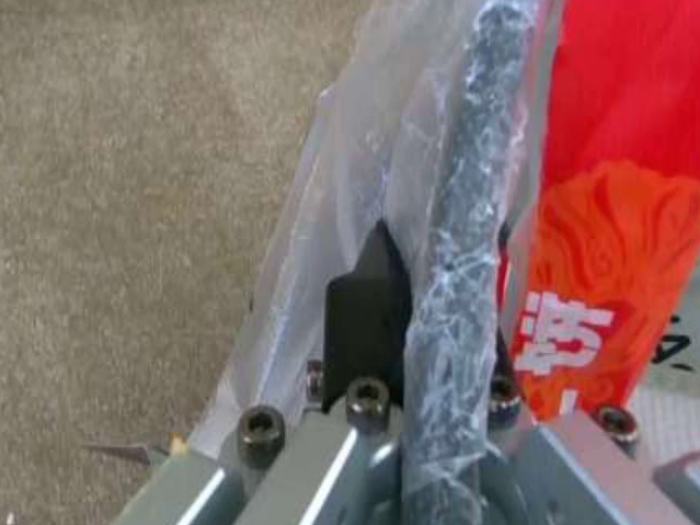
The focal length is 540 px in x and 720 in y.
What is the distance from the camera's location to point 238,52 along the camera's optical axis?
496mm

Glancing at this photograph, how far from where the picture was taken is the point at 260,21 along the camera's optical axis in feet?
1.70

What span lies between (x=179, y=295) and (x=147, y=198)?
0.07 metres

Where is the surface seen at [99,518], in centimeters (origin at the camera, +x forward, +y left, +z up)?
(33.1, 15.8, -12.1)

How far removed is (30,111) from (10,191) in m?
0.05

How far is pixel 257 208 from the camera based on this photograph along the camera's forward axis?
44.8 cm

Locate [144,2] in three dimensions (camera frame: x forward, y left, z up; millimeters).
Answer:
(475, 184, 174)

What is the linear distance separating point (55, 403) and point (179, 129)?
190 millimetres

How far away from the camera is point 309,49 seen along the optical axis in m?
0.53

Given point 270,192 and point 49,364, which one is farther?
point 270,192

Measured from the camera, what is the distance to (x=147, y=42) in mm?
462

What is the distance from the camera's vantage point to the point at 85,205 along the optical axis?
0.39 m

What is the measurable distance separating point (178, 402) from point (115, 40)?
0.24 m

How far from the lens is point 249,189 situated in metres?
0.45

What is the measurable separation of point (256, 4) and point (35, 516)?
38.3 centimetres

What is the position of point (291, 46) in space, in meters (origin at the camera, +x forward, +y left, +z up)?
(0.524, 0.057, 0.158)

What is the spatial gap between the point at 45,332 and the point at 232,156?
0.18 metres

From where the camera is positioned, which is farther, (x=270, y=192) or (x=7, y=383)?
(x=270, y=192)

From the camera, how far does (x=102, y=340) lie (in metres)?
0.37

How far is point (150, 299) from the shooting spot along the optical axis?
0.39 metres
